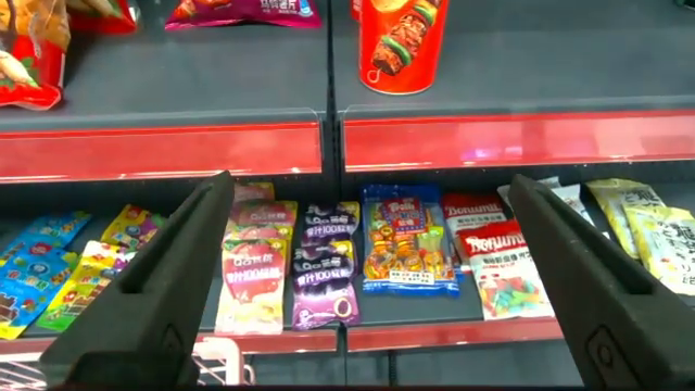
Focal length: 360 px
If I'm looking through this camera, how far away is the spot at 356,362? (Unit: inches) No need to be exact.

I'd say 36 inches.

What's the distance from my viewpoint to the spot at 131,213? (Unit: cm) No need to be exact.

Around 70 centimeters.

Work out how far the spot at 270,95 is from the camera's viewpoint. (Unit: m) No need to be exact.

Around 0.28 meters.

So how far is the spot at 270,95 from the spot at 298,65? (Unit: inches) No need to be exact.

That's roughly 2 inches.

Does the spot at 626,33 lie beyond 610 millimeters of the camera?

no

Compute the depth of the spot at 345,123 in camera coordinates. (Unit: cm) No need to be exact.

Looks like 26 centimeters.

